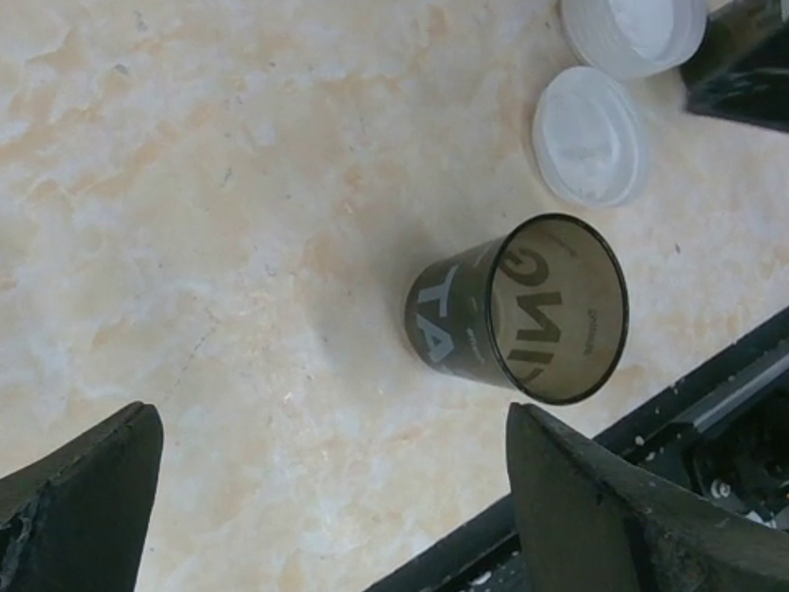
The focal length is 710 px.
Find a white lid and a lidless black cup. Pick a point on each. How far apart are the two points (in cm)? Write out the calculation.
White lid: at (588, 134), depth ≈ 46.7 cm
Lidless black cup: at (516, 322), depth ≈ 38.2 cm
Offset across the image ≈ 14.3 cm
Depth offset = 46.7 − 38.2 = 8.5 cm
Straight-line distance = √(offset across the image² + depth offset²) = √(14.3² + 8.5²) = 16.6 cm
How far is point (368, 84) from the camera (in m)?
0.394
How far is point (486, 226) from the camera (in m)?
0.429
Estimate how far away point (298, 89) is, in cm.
37.5
